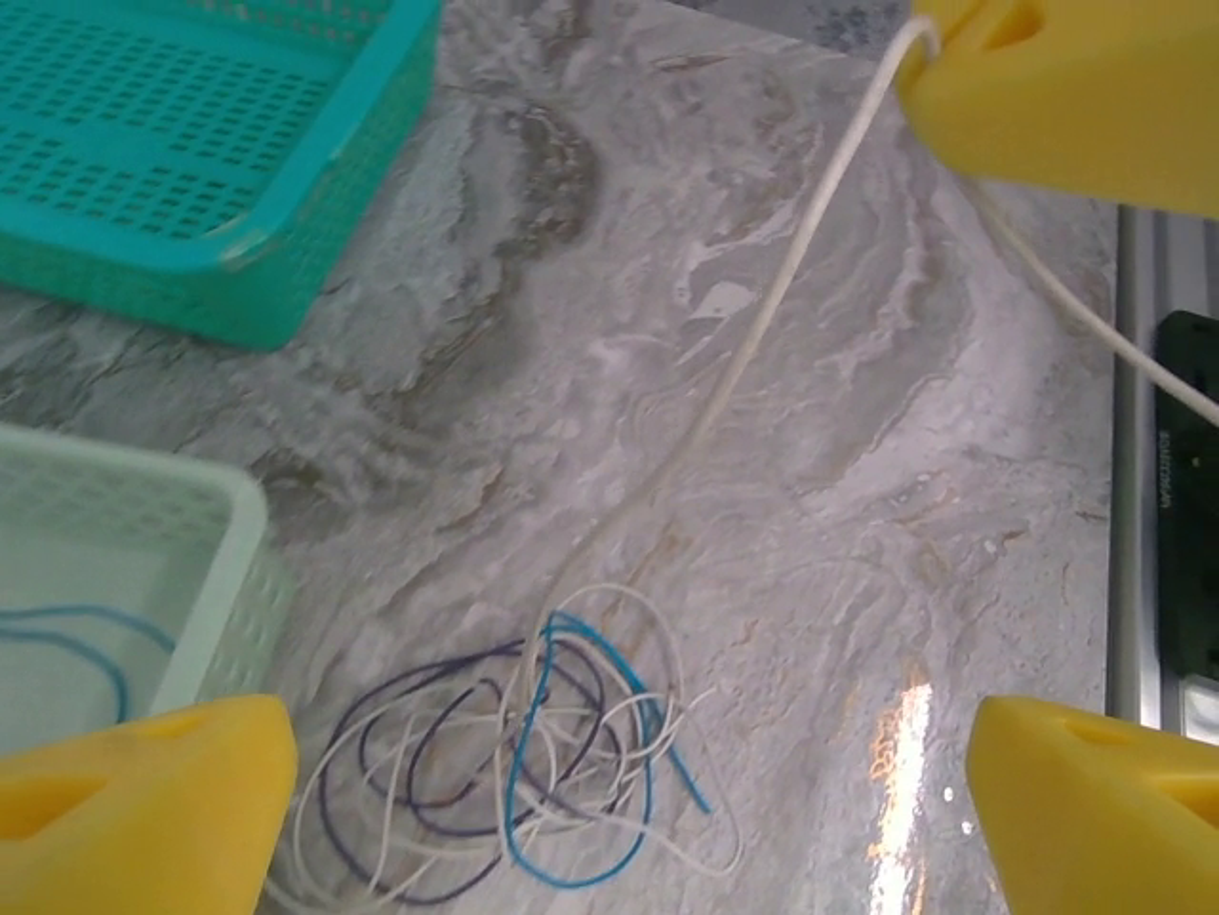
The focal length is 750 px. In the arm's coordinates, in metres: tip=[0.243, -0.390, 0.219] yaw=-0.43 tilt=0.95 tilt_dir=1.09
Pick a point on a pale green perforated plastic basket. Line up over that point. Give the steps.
Pale green perforated plastic basket: at (159, 538)
Going straight down, the gripper lands at: (593, 826)
Gap right in the picture ≈ -0.167 m
Gap up in the picture ≈ 0.096 m
Picture right, in the arm's axes = (cos(yaw), sin(yaw)) = (cos(-0.43), sin(-0.43)) = (0.909, -0.417)
Picture up, in the arm's axes = (-sin(yaw), cos(yaw)) = (0.417, 0.909)
Move = gap right × picture right + gap up × picture up = -0.167 × (0.909, -0.417) + 0.096 × (0.417, 0.909) = (-0.112, 0.157) m
New position = tip + move = (0.243, -0.390) + (-0.112, 0.157) = (0.131, -0.233) m
Length of the move = √((-0.112)² + 0.157²) = 0.193 m
Already lined up (within 0.02 m)? 0.193 ≥ 0.02, so no
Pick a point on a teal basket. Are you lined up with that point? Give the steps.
Teal basket: at (197, 147)
Going straight down, the gripper lands at: (593, 826)
Gap right in the picture ≈ -0.216 m
Gap up in the picture ≈ 0.320 m
Picture right, in the arm's axes = (cos(yaw), sin(yaw)) = (cos(-0.43), sin(-0.43)) = (0.909, -0.417)
Picture up, in the arm's axes = (-sin(yaw), cos(yaw)) = (0.417, 0.909)
Move = gap right × picture right + gap up × picture up = -0.216 × (0.909, -0.417) + 0.320 × (0.417, 0.909) = (-0.063, 0.381) m
New position = tip + move = (0.243, -0.390) + (-0.063, 0.381) = (0.180, -0.009) m
Length of the move = √((-0.063)² + 0.381²) = 0.386 m
Lined up (within 0.02 m)? 0.386 ≥ 0.02, so no
